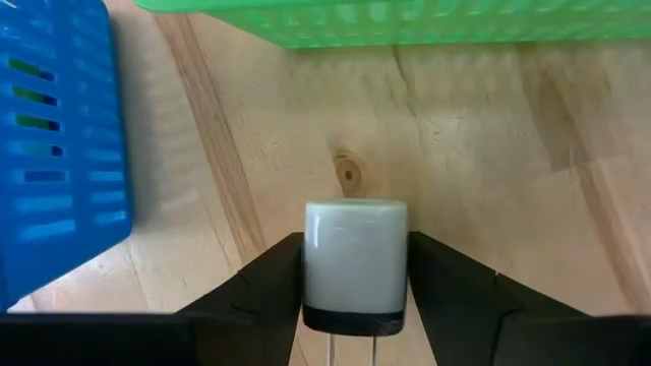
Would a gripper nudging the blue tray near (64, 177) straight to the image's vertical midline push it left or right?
right
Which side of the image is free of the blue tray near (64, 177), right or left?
right
